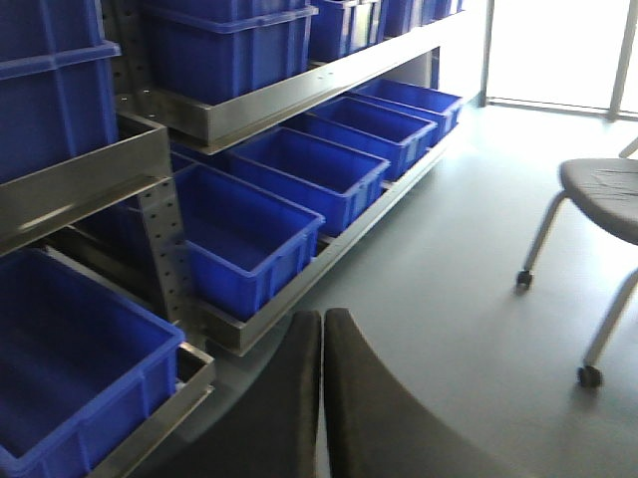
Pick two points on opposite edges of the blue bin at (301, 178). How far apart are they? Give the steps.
True size ≈ 51.7 cm
Edge pixels: (231, 155), (372, 202)
Size in the image = √((372 - 231)² + (202 - 155)²) = 149 px
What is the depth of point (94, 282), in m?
1.065
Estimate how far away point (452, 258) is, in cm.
188.1
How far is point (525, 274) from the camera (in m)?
1.699
